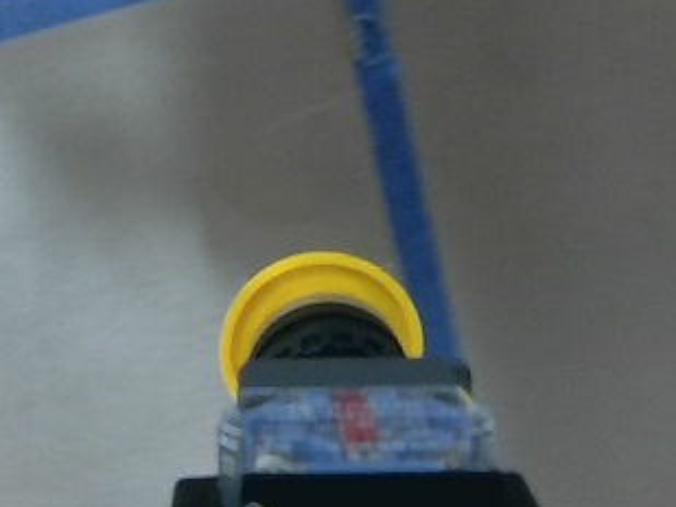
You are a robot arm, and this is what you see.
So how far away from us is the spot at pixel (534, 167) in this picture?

around 0.250 metres

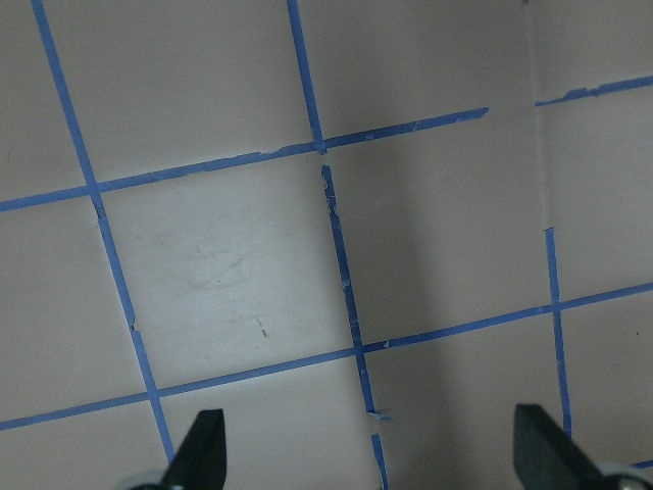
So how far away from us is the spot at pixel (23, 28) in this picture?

around 0.454 metres

